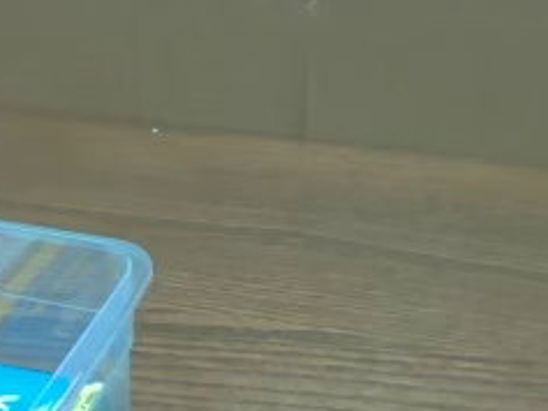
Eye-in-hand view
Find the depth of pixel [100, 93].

65.8 centimeters.

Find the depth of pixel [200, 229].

50.8 centimeters.

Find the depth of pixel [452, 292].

45.1 centimeters.

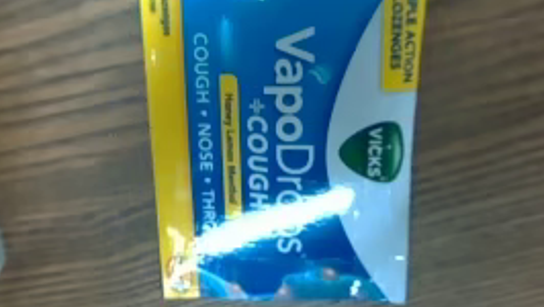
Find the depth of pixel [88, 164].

23.6 centimeters.

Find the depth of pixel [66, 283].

25.5 centimeters.

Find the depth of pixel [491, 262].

24.8 centimeters.

